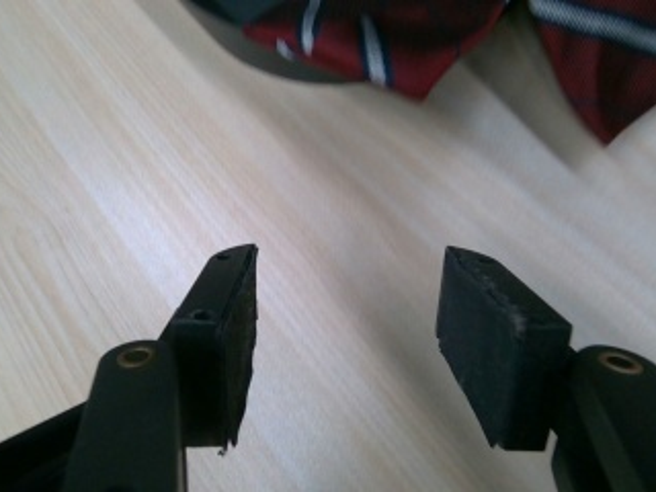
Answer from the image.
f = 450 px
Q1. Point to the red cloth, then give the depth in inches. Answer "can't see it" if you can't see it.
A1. (384,35), 4.5 in

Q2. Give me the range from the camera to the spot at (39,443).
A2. 2.3 in

